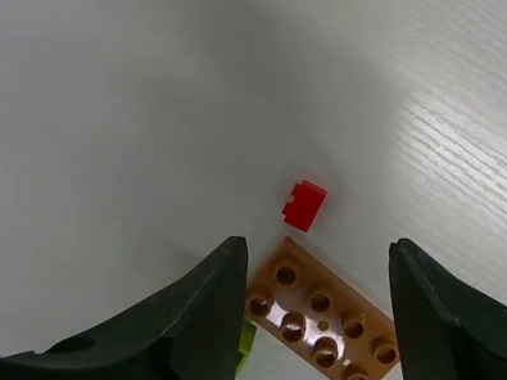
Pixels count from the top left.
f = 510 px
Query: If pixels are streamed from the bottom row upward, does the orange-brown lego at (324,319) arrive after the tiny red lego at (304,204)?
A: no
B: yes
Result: A
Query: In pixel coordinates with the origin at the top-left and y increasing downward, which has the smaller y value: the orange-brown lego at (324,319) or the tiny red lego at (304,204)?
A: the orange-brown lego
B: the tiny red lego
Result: B
